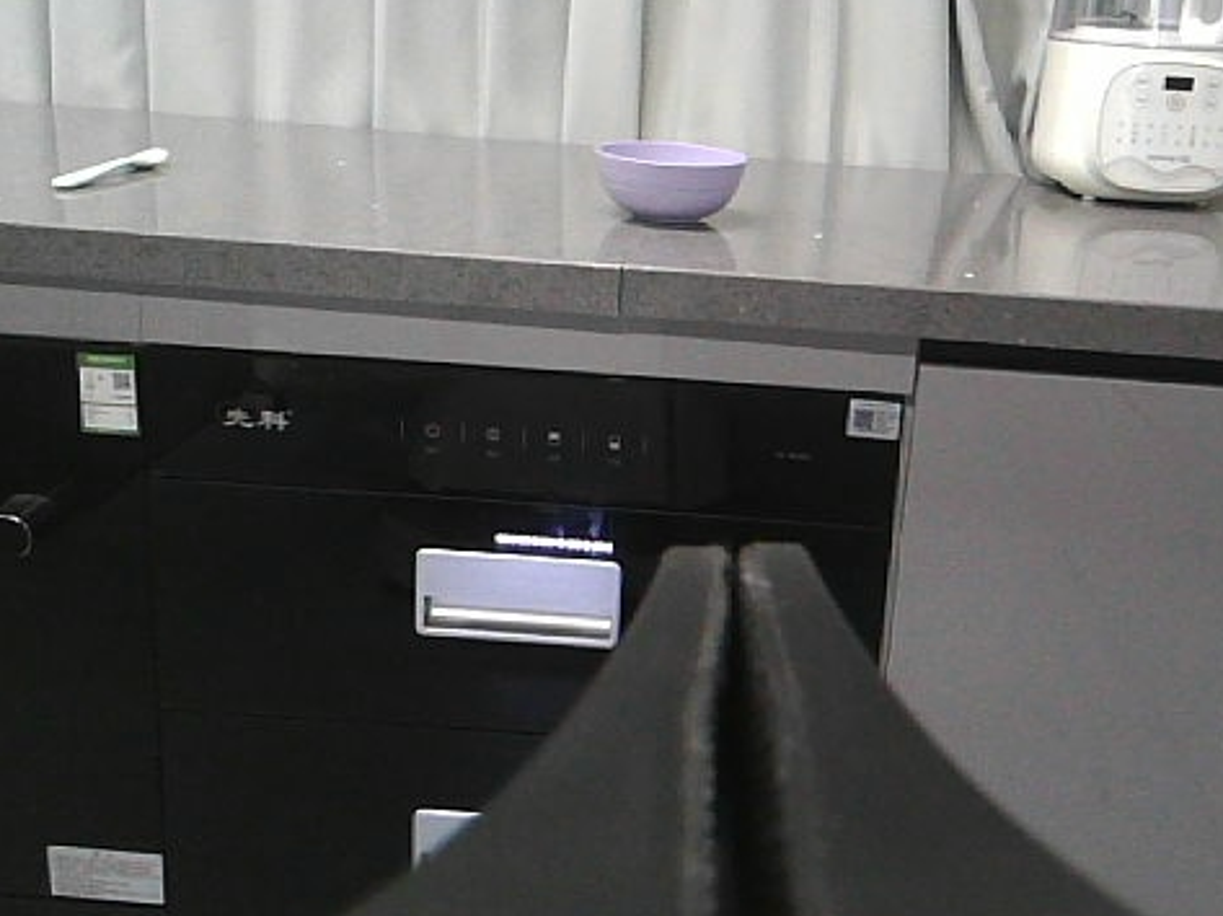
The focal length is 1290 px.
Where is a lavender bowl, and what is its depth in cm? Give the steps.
Location: (668, 179)
Edges: (601, 182), (740, 182)
Apparent size = 740 - 601 = 139 px
Actual size ≈ 11.9 cm
Distance = focal length · actual size / apparent size = 1290 · 11.9 / 139 = 110.4 cm
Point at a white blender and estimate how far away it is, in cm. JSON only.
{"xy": [1146, 27], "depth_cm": 138.5}
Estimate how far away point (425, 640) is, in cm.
106.2
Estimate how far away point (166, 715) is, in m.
1.086
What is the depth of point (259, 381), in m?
1.005
